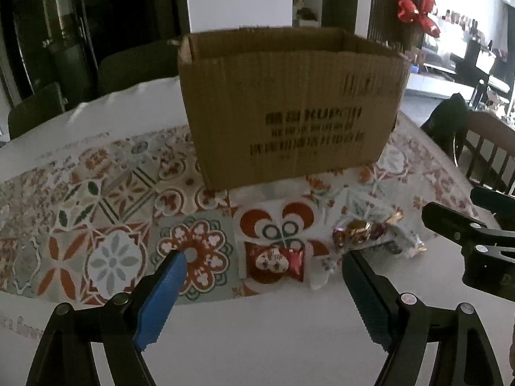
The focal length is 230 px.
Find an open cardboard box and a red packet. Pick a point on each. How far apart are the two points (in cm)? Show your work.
Open cardboard box: pixel (289, 106), depth ≈ 19.0 cm
Red packet: pixel (276, 260), depth ≈ 18.0 cm
Offset across the image ≈ 13.1 cm
Depth offset = 19.0 - 18.0 = 1.0 cm
Straight-line distance = √(offset across the image² + depth offset²) = √(13.1² + 1.0²) = 13.1 cm
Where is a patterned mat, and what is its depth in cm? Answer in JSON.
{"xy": [111, 200], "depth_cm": 24.9}
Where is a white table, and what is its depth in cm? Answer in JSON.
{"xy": [248, 348], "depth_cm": 14.8}
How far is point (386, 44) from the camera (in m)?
1.791
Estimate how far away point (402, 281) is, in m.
0.179
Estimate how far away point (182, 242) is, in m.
0.213
